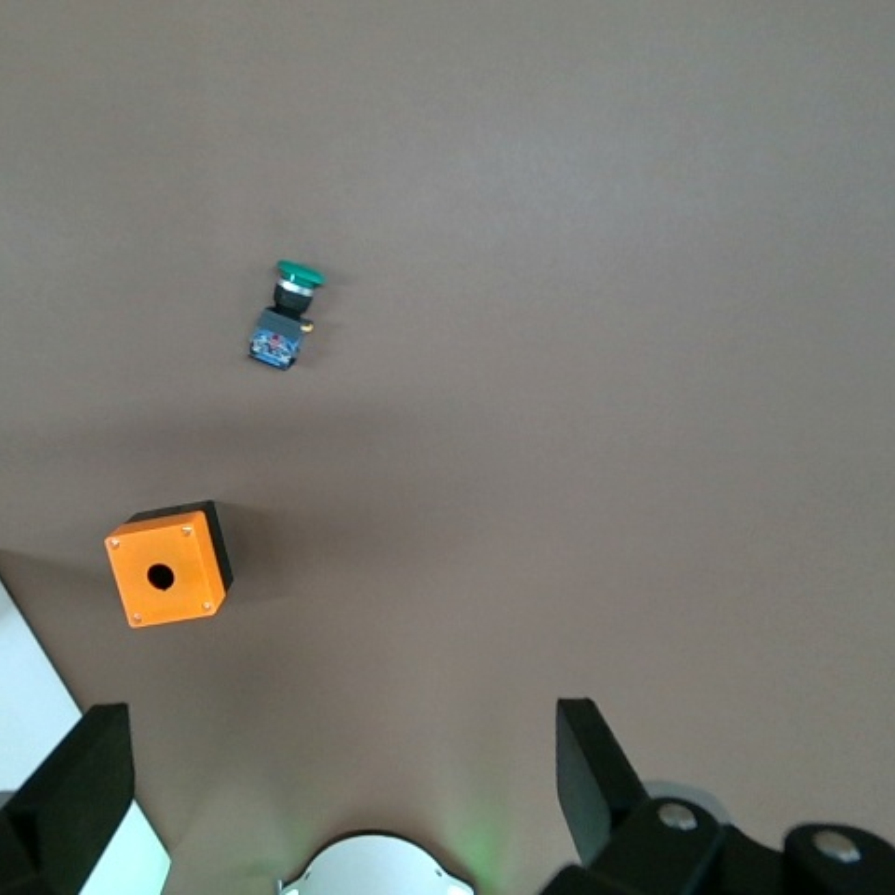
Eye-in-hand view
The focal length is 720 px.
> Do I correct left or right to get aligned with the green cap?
Easy: left.
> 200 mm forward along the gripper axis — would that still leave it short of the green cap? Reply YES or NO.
YES
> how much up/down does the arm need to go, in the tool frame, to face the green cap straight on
Target offset 147 mm up.
